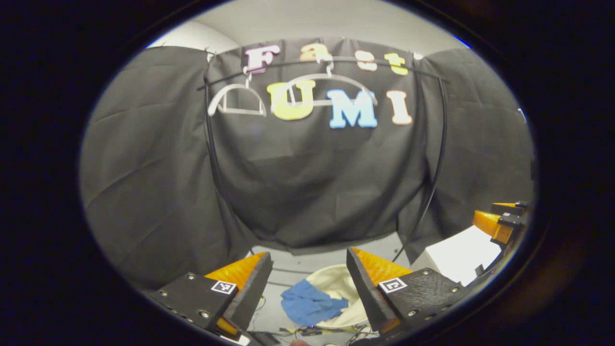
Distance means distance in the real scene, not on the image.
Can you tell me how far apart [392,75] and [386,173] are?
867 mm

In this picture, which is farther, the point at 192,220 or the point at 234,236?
the point at 234,236

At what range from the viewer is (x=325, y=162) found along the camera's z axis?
39.63 inches

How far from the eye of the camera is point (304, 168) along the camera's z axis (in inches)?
40.69

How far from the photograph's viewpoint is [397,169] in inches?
39.41

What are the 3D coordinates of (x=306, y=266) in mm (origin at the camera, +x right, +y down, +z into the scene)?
(-5, 885, 1093)

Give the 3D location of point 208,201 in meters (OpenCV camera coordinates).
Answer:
(-0.707, 0.212, 0.926)

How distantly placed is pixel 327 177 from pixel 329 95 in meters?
0.641

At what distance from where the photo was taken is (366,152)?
0.987 m

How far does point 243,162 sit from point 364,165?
2.774 feet

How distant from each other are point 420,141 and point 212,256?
6.331ft

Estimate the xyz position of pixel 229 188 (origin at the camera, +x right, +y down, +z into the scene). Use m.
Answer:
(-0.585, 0.112, 1.057)

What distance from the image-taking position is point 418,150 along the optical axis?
3.235ft

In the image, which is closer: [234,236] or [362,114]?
[362,114]

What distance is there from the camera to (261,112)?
921mm

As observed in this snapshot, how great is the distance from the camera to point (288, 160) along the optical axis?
1.010 m

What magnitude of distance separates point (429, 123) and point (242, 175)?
1.433 metres

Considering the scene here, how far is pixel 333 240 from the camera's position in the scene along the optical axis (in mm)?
1263

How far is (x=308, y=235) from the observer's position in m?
1.212

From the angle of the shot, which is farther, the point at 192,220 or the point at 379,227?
the point at 379,227

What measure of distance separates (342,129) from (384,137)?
31.5 cm
